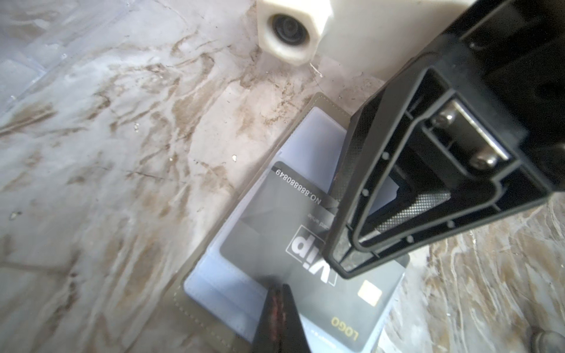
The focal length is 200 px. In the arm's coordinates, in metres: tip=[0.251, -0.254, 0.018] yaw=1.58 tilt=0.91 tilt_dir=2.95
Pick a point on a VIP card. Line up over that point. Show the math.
VIP card: pixel (275, 232)
Spot straight below the gripper: (274, 294)
Error right in the image ≈ -0.003 m
Error up in the image ≈ 0.027 m
Image right, in the arm's axes = (cos(yaw), sin(yaw)) = (cos(1.58), sin(1.58)) = (-0.009, 1.000)
Image up, in the arm's axes = (-sin(yaw), cos(yaw)) = (-1.000, -0.009)
Move = error right · image right + error up · image up = -0.003 · (-0.009, 1.000) + 0.027 · (-1.000, -0.009) = (-0.027, -0.003) m
Goal = tip + move = (0.251, -0.254) + (-0.027, -0.003) = (0.224, -0.257) m
Distance to move = √((-0.027)² + (-0.003)²) = 0.027 m
Lined up before moving (within 0.02 m)? 0.027 ≥ 0.02, so no
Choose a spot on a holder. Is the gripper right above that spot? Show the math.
Holder: pixel (213, 293)
Spot straight below the gripper: (274, 294)
Error right in the image ≈ -0.031 m
Error up in the image ≈ 0.001 m
Image right, in the arm's axes = (cos(yaw), sin(yaw)) = (cos(1.58), sin(1.58)) = (-0.009, 1.000)
Image up, in the arm's axes = (-sin(yaw), cos(yaw)) = (-1.000, -0.009)
Move = error right · image right + error up · image up = -0.031 · (-0.009, 1.000) + 0.001 · (-1.000, -0.009) = (-0.001, -0.031) m
Goal = tip + move = (0.251, -0.254) + (-0.001, -0.031) = (0.250, -0.285) m
Distance to move = √((-0.001)² + (-0.031)²) = 0.031 m
Lined up (within 0.02 m)? 0.031 ≥ 0.02, so no
